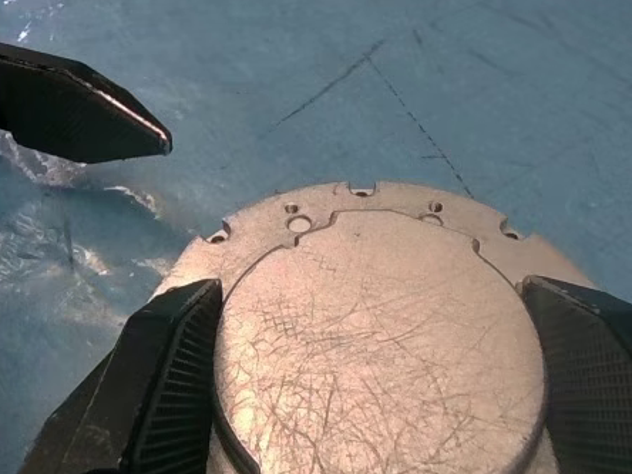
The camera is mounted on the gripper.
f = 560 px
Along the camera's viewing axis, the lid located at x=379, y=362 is 9.2 cm out.
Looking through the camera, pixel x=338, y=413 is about 8.6 cm away.
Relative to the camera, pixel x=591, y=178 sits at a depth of 18.5 cm.
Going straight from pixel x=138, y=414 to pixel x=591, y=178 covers 16.8 cm.
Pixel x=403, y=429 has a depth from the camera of 8.5 cm.
